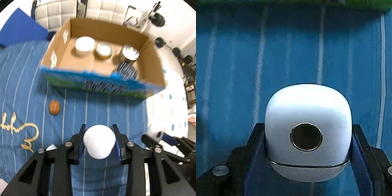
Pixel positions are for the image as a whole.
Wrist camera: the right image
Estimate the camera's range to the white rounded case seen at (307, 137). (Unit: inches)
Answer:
Somewhere near 4.1 inches.
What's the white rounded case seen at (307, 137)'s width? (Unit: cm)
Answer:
Around 4.4 centimeters, I'd say.
